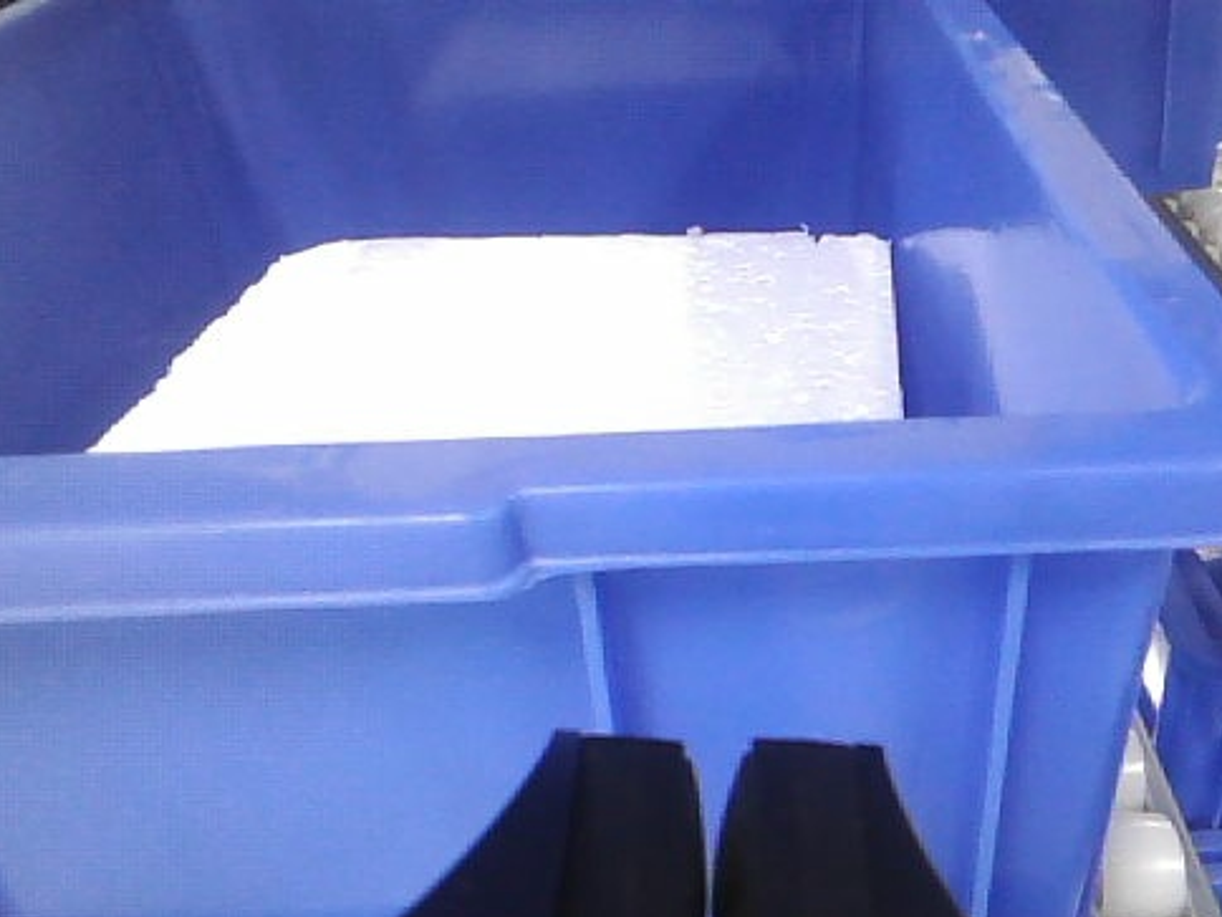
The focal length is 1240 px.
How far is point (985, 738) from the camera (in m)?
0.223
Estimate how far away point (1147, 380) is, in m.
0.198
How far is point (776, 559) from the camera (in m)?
0.175
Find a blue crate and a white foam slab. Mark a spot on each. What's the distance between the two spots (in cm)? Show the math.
Blue crate: at (655, 506), depth: about 17.0 cm
White foam slab: at (531, 342), depth: about 43.5 cm
Difference across the image: about 8.2 cm
Depth difference = 43.5 - 17.0 = 26.5 cm
Distance = sqrt(difference across the image^2 + depth difference^2) = sqrt(8.2^2 + 26.5^2) = 27.7 cm
